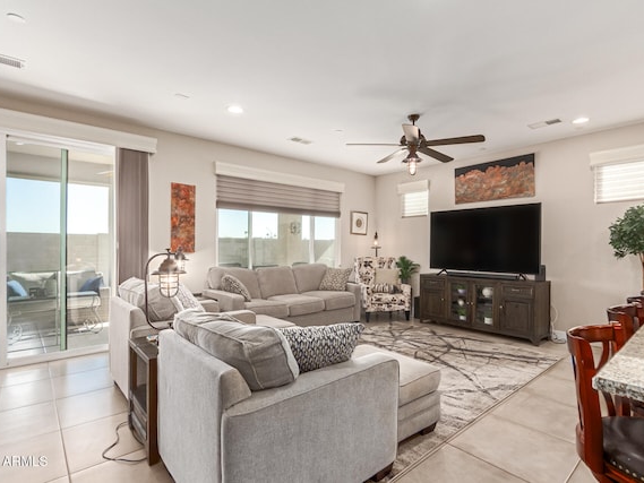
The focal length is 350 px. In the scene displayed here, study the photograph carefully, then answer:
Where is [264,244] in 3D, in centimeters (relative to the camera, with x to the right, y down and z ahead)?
(-92, 5, 557)

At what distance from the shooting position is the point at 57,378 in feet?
10.6

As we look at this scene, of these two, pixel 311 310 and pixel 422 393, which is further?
pixel 311 310

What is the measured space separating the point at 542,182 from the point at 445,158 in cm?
189

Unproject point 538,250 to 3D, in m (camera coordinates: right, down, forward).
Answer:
(2.78, 0.12, 4.39)

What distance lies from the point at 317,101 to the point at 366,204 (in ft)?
11.7

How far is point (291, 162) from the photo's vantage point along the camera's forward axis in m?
5.73

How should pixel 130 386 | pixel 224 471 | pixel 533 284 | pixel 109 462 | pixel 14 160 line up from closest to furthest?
pixel 224 471 < pixel 109 462 < pixel 130 386 < pixel 14 160 < pixel 533 284

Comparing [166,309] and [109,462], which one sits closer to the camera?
[109,462]

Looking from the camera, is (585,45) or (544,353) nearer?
(585,45)

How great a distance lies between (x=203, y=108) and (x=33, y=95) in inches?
62.0

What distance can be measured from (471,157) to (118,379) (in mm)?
5375

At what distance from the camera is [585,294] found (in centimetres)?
433

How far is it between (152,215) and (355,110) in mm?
2758

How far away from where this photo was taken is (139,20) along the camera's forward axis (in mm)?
2256

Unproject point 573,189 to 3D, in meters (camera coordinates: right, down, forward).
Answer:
(3.27, -0.68, 4.44)

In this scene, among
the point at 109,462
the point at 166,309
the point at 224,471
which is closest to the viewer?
the point at 224,471

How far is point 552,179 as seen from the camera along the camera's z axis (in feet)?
15.2

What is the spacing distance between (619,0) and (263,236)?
15.3ft

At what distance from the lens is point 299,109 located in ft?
12.1

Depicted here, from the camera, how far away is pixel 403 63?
2.72 meters

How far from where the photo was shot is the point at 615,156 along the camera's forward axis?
13.3 ft

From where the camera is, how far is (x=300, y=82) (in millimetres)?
3071
